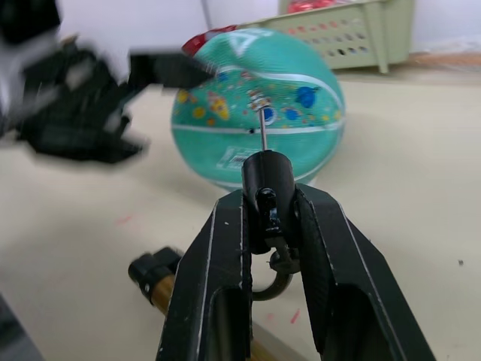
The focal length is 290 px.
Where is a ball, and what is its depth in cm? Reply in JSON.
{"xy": [271, 73], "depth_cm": 24.6}
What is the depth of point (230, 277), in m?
0.061
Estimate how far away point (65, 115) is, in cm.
17.9
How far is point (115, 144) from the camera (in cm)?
18.3
